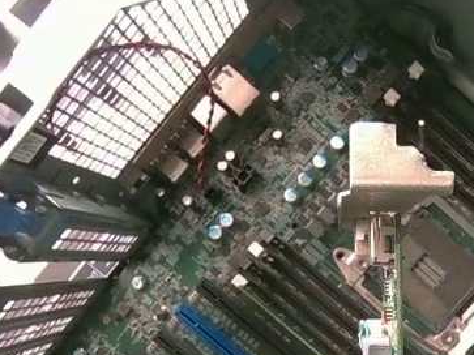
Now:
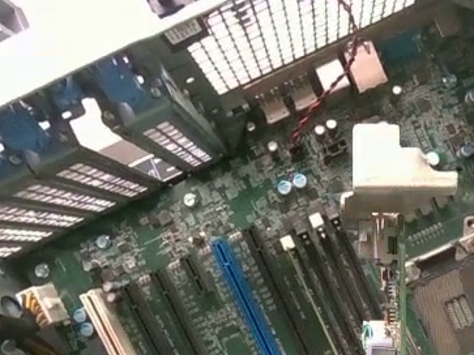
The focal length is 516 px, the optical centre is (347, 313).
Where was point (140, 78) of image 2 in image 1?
[21, 204]
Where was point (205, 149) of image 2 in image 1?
[125, 233]
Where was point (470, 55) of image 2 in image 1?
[329, 31]
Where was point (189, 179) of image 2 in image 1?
[129, 264]
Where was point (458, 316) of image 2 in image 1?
[430, 275]
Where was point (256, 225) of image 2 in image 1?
[206, 277]
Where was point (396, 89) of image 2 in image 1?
[274, 95]
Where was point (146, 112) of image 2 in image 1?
[43, 231]
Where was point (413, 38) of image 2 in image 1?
[268, 41]
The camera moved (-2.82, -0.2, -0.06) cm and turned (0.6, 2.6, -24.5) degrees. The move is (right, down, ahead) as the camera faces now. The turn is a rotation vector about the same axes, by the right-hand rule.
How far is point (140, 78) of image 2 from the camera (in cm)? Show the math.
Match in image 1: (21, 204)
Lens distortion: small
Without the rotation = (21, 204) rotated by (-0.6, -2.6, 24.5) degrees = (65, 73)
Disparity in x = 65 − 140 = -75 px
Pixels from centre = 65 − 347 = -282 px
Depth = (focal length × move right − pixels from centre × move ahead) ÷ disparity = (516 × (-2.82) − (-282) × (-0.06)) ÷ (-75) = (-1455.12 − 16.92) ÷ (-75) = -1472.04 ÷ (-75) = 19.6 cm
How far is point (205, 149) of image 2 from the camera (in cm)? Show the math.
Match in image 1: (125, 233)
Lens distortion: small
Without the rotation = (125, 233) rotated by (-0.6, -2.6, 24.5) degrees = (151, 146)
Disparity in x = 151 − 205 = -54 px
Pixels from centre = 151 − 347 = -196 px
Depth = (focal length × move right − pixels from centre × move ahead) ÷ disparity = (516 × (-2.82) − (-196) × (-0.06)) ÷ (-54) = (-1455.12 − 11.76) ÷ (-54) = -1466.88 ÷ (-54) = 27.2 cm
